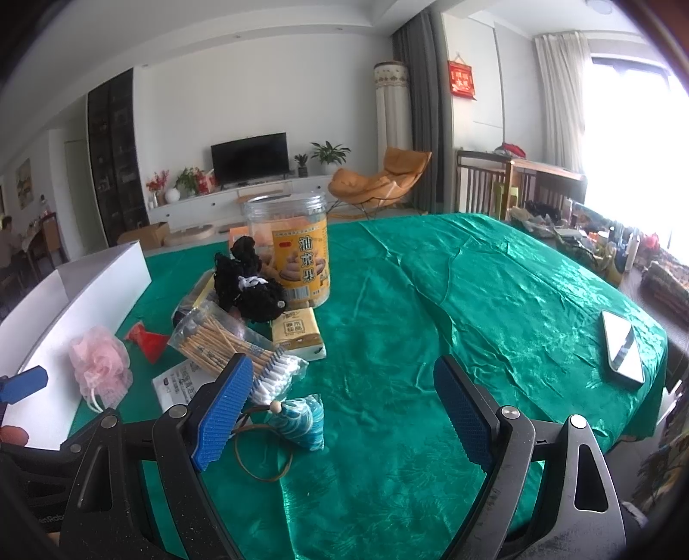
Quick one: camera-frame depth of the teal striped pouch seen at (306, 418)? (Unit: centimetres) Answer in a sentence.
Relative to the camera, the teal striped pouch seen at (306, 418) sits at a depth of 18 centimeters.
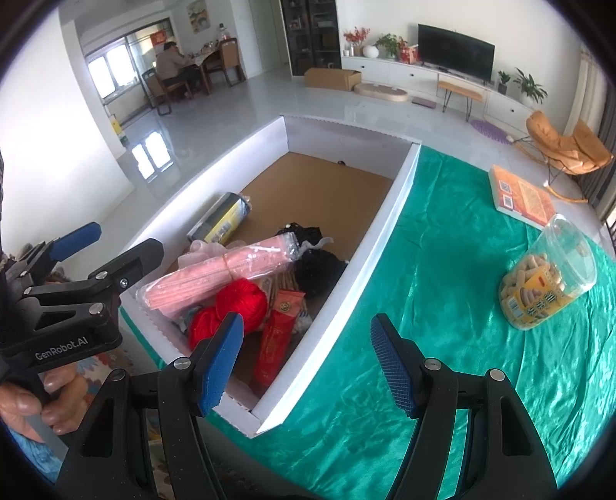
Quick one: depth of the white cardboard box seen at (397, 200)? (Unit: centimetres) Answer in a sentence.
Relative to the camera, the white cardboard box seen at (397, 200) sits at a depth of 28 centimeters.
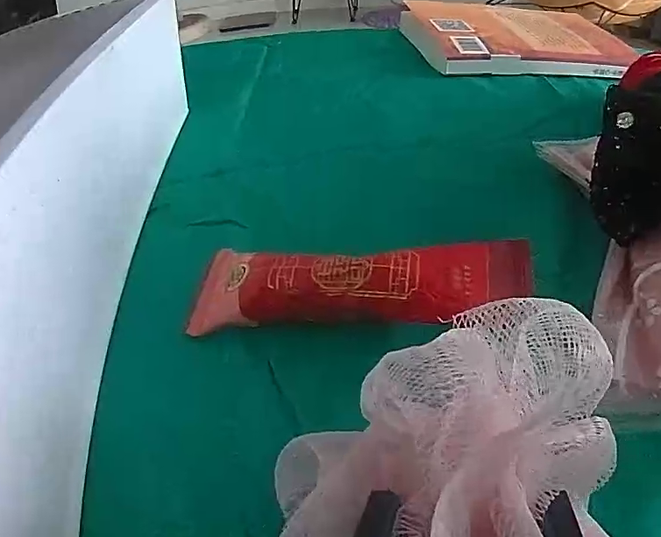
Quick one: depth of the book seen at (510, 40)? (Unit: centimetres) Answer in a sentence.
Relative to the camera, the book seen at (510, 40) sits at a depth of 42 centimeters.
